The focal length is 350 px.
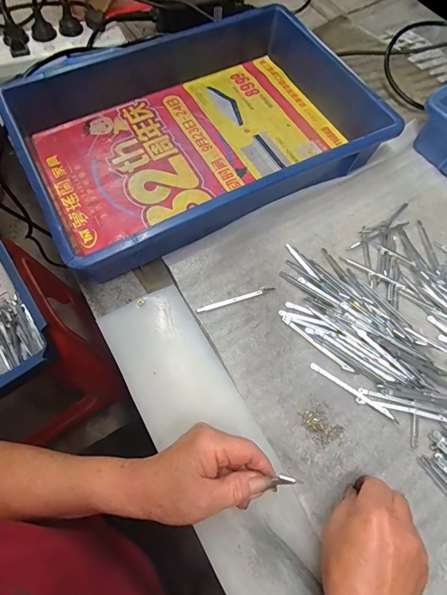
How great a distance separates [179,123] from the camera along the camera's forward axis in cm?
47.6

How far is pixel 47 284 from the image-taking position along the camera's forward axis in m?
0.885

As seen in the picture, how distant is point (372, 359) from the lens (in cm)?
37.2

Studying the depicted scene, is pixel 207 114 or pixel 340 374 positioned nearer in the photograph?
pixel 340 374

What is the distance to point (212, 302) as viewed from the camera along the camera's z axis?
15.36 inches

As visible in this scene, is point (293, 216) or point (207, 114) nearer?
point (293, 216)

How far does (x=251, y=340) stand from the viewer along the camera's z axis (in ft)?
1.240

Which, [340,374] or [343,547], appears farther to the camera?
[340,374]

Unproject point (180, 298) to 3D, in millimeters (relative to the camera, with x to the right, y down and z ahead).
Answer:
(-49, 0, 385)

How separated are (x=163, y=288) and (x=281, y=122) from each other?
1.002 feet

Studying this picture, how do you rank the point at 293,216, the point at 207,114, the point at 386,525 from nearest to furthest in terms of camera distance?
the point at 386,525, the point at 293,216, the point at 207,114

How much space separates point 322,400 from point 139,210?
0.994 feet

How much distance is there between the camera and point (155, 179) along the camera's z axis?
441mm

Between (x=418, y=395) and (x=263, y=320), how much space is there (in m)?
0.172

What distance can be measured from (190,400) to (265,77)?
48.6 centimetres

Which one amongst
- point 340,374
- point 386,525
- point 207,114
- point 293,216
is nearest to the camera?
point 386,525

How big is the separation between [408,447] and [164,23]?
2.208ft

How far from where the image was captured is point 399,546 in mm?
254

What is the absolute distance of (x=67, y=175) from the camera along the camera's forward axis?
0.432 m

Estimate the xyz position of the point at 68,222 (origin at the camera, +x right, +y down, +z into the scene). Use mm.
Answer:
(-187, -91, 406)

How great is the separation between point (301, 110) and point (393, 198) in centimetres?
18.8

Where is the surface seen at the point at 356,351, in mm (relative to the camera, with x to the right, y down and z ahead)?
(140, 56, 375)

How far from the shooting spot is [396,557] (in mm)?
251
